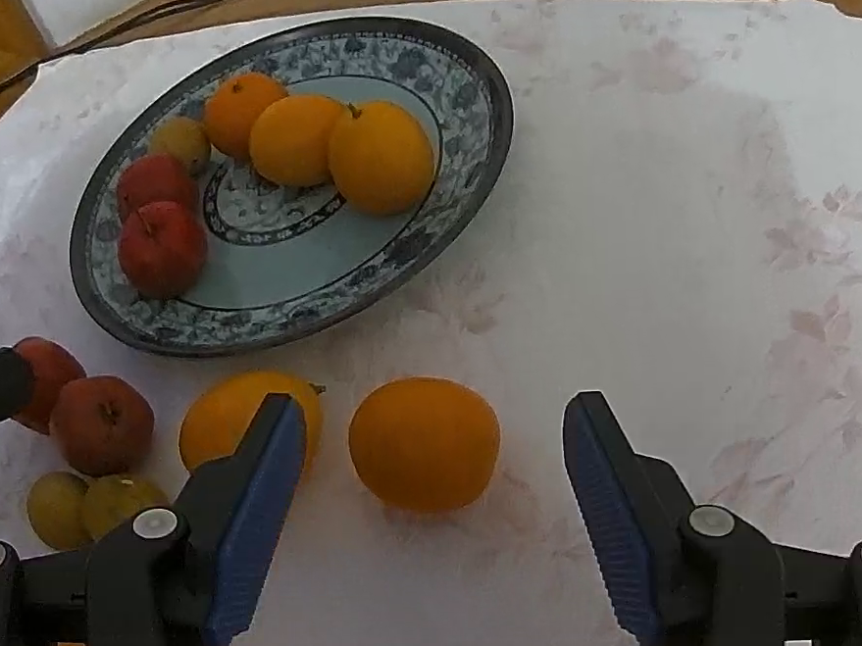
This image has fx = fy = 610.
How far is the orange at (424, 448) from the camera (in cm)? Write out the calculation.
Physical span ≈ 3.0 cm
Edges: (424, 377), (424, 512)
Apparent span = 512 − 377 = 135 px
Depth = focal length × physical span / apparent span = 610 × 3.0 / 135 = 13.6 cm
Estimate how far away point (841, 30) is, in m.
0.223
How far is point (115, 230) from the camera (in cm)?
21.7
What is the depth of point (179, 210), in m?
0.183
